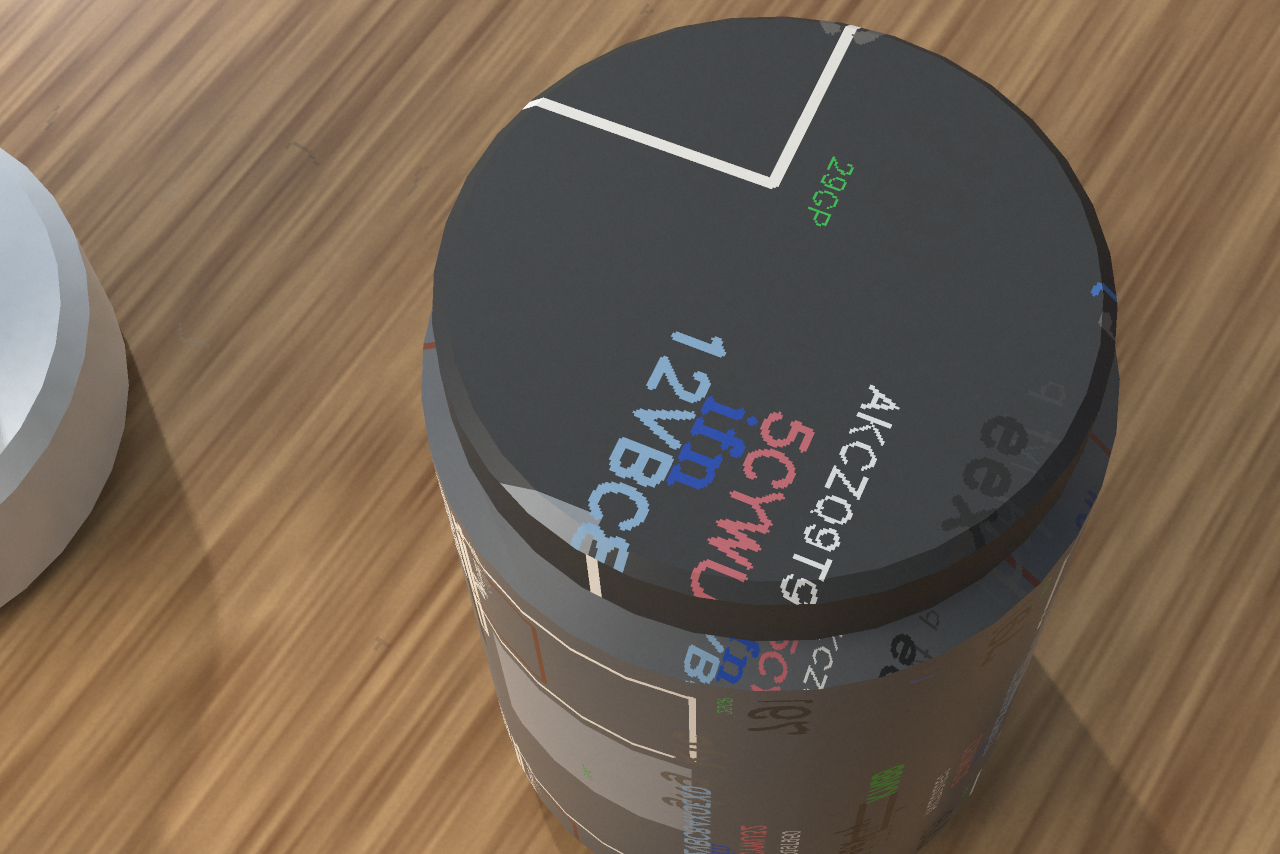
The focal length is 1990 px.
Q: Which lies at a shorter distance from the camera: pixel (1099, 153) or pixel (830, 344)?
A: The nearer one is pixel (830, 344).
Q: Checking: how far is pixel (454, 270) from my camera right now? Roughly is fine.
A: About 238 millimetres from the camera.
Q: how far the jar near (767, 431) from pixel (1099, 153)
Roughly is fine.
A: Looks like 198 millimetres.
